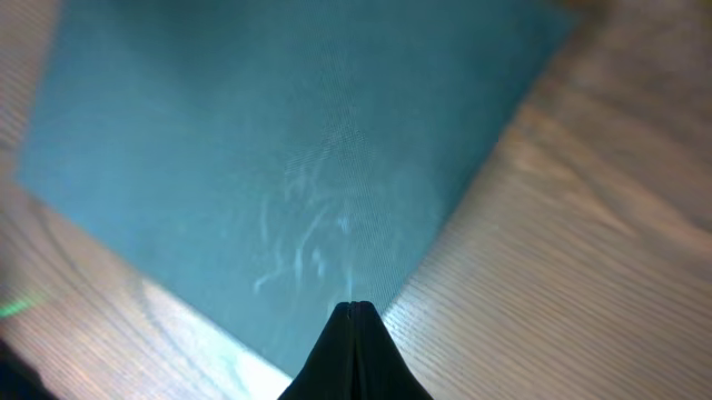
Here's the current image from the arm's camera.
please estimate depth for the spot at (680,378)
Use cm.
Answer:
19.8 cm.
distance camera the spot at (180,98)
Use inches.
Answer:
5.9 in.
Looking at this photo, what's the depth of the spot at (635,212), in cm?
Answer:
19.1 cm.
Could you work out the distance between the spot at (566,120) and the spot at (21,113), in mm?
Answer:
393 mm.
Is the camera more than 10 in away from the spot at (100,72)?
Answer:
No.
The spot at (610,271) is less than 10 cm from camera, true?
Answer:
No.
